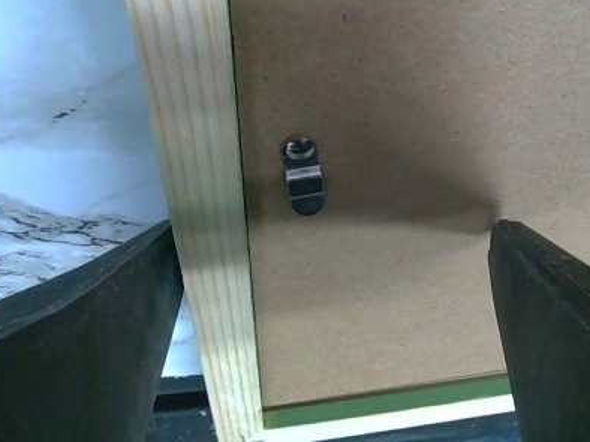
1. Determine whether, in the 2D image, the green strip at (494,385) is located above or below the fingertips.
The green strip at (494,385) appears below the fingertips in the 2D image.
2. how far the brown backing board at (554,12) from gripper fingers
approx 7.3 centimetres
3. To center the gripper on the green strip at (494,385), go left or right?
Right.
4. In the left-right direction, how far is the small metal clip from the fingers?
My estimate is 0.9 centimetres to the left.
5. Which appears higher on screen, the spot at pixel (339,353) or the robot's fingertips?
In the 2D image, the robot's fingertips appear higher than the spot at pixel (339,353).
